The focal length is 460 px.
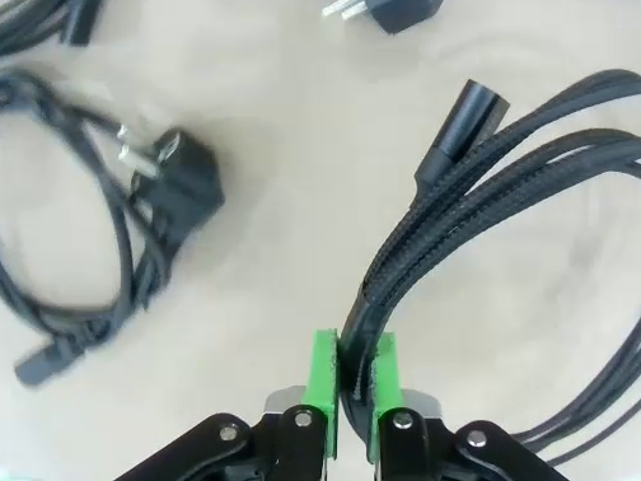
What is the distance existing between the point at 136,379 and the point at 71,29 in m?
0.202

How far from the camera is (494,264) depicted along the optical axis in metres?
0.225

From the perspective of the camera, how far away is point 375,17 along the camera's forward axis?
0.154 meters

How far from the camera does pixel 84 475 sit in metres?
0.310

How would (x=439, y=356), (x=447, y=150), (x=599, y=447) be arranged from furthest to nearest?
(x=599, y=447)
(x=439, y=356)
(x=447, y=150)

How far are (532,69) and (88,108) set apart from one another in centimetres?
21.0

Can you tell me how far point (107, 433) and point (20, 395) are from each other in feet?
0.242

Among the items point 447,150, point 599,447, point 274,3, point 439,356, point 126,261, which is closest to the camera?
point 447,150

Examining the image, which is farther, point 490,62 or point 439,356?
point 439,356

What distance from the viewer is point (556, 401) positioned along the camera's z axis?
264 millimetres

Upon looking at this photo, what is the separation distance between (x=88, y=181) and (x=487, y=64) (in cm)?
20.0

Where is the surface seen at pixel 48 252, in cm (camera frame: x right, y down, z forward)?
(-15.4, 0.7, 23.2)

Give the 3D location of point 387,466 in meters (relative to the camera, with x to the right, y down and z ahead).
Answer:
(0.013, 0.044, 0.082)

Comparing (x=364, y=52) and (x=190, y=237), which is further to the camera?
(x=190, y=237)

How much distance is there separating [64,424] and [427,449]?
12.01 inches

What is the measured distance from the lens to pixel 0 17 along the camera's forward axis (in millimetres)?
179

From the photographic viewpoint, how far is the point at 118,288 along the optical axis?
9.39 inches

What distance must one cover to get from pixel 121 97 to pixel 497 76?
174 millimetres

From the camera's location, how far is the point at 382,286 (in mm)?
120

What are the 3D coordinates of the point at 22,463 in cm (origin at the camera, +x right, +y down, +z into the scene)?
(-26.5, 19.6, 31.4)

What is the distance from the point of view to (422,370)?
0.831 ft

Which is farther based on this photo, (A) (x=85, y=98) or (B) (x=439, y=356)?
(B) (x=439, y=356)

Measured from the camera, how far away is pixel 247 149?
20.6 cm
